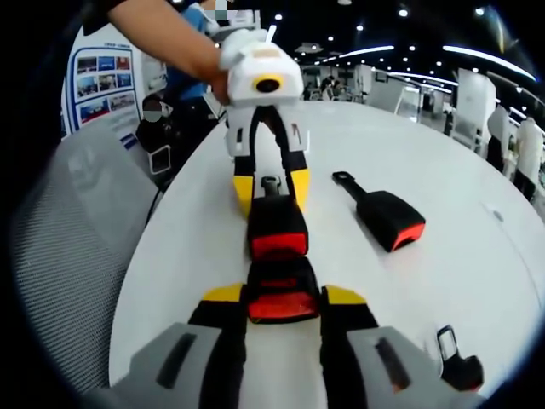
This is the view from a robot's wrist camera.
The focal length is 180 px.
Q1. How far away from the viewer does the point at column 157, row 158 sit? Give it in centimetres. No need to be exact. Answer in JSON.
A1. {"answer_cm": 141}

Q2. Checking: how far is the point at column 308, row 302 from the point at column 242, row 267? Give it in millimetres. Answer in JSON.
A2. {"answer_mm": 75}

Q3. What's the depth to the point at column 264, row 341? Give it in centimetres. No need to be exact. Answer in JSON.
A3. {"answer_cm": 10}

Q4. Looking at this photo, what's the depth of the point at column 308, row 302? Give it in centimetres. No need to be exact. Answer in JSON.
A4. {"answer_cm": 10}

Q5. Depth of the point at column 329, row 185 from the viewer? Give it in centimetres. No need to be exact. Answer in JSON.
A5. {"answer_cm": 24}

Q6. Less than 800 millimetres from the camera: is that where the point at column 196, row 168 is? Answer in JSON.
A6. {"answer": true}

